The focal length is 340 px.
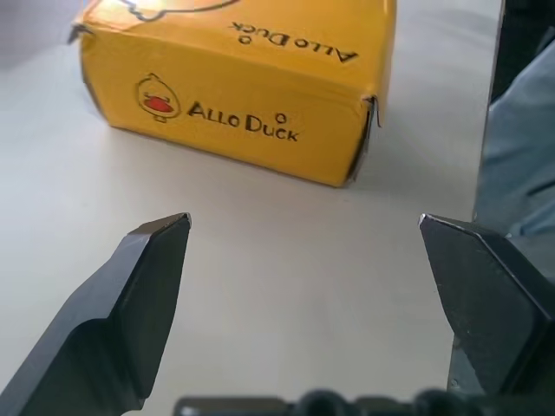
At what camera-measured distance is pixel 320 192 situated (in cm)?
19.8

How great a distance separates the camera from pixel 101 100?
20.5 cm

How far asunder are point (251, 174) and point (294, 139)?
3.3cm

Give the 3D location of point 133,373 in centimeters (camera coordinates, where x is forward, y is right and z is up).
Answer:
(6.6, -2.8, -3.2)

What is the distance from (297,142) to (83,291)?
0.474 ft

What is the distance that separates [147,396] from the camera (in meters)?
0.071

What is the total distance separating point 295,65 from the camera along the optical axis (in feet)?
0.530

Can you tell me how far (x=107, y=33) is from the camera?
17.0 centimetres

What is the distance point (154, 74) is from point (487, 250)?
0.174 meters

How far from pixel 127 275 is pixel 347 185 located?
0.158 meters

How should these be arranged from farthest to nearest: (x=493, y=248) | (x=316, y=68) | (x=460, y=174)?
1. (x=460, y=174)
2. (x=316, y=68)
3. (x=493, y=248)

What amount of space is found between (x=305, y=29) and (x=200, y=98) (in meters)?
0.067

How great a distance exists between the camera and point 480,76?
310 millimetres

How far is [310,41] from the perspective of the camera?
0.175 m

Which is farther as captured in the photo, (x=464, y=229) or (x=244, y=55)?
(x=244, y=55)

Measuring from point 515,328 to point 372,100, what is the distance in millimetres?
125

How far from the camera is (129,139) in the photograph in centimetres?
21.7

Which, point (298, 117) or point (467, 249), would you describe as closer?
point (467, 249)

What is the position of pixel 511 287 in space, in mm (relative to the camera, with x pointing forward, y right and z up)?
(65, 45, -15)

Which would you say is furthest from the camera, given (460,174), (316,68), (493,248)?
(460,174)

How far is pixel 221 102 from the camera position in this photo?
0.182m

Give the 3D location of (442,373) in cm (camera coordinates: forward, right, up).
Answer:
(14.8, 7.2, -7.1)

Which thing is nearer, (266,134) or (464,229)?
(464,229)
